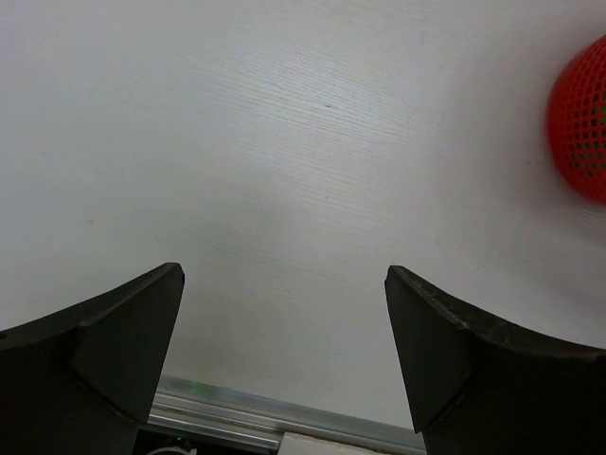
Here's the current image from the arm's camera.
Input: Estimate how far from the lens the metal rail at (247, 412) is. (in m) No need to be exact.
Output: 0.37 m
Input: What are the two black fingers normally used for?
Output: Grasping and holding objects
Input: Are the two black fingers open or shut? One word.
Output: Open
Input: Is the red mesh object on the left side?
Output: No, it's on the right.
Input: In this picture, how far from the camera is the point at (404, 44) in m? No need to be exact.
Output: 0.35 m
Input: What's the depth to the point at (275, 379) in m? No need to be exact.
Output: 0.37 m
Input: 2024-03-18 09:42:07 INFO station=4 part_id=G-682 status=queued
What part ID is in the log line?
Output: The part ID is G-682.
